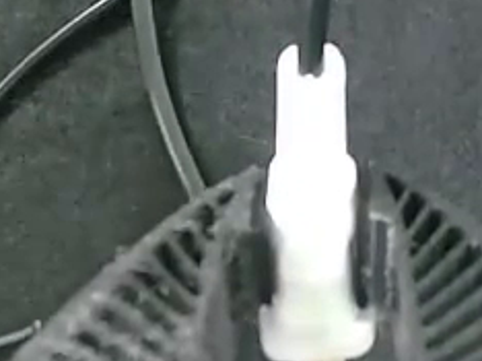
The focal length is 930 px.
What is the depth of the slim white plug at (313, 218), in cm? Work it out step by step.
Actual size ≈ 1.2 cm
Endpoints: (266, 218), (359, 218)
Size in the image = 359 − 266 = 93 px
Depth = focal length × actual size ÷ size in the image = 930 × 1.2 ÷ 93 = 12.0 cm
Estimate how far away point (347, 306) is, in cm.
12.7
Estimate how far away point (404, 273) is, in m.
0.110
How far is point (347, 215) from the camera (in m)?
0.125
